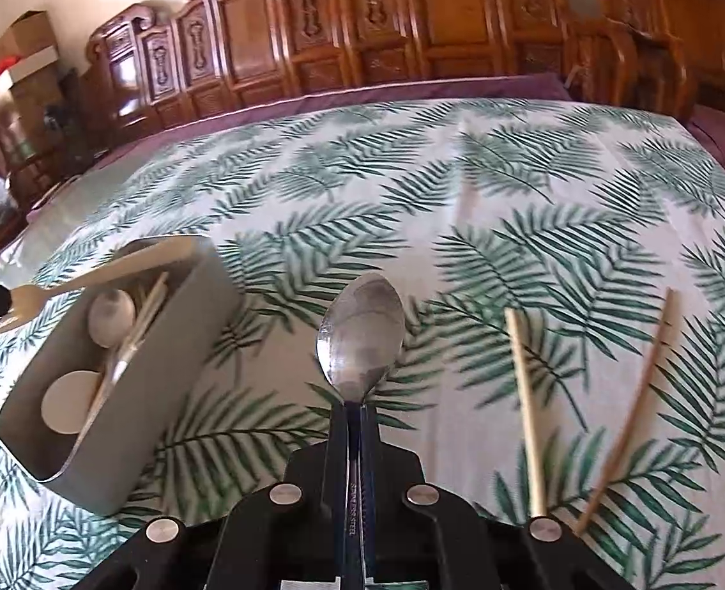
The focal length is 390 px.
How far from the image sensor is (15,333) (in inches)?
14.13

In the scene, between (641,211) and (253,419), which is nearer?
(253,419)

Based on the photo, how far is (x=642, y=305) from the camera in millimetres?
216

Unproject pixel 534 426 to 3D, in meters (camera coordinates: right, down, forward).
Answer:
(0.088, 0.065, 0.178)

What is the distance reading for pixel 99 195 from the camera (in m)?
0.643

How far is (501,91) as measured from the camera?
0.878m

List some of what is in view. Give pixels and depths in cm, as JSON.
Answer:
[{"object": "steel spoon", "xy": [363, 330], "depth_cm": 12.8}, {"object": "bin", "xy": [163, 394], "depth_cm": 21.8}, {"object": "palm-leaf cloth", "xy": [547, 196], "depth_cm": 32.1}]

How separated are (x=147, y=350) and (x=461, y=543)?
0.672 ft

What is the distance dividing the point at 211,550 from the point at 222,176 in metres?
0.514

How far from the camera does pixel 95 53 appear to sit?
1310mm

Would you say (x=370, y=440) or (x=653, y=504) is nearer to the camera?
(x=370, y=440)

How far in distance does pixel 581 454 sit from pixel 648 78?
0.823 meters

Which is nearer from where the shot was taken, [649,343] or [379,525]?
[379,525]

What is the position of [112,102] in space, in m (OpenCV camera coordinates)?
(-1.186, -0.952, 1.450)

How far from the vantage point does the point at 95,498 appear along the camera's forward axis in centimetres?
16.5

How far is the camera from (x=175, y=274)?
31.9cm

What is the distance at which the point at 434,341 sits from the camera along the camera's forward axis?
0.232 meters

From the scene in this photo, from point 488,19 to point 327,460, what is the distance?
1260 millimetres
